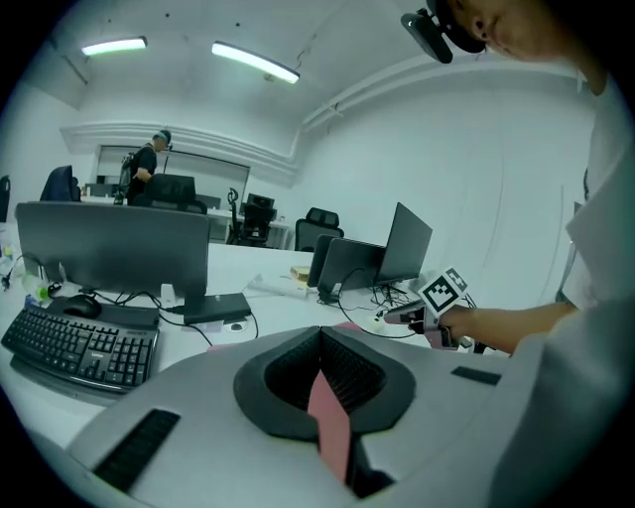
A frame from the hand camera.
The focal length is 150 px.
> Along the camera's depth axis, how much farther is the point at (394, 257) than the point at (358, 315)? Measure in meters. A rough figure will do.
0.09 metres.
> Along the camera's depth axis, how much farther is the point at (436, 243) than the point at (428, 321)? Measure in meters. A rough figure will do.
0.81 metres.
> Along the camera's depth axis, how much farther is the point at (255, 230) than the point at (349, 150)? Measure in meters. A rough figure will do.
0.47 metres.
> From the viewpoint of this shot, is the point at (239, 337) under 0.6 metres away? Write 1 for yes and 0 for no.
1
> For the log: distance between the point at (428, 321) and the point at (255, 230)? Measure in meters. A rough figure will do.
2.57 metres.
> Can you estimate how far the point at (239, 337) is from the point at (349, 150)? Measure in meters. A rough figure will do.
2.48 metres.
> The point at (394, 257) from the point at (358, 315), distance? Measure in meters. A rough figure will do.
0.31 metres.
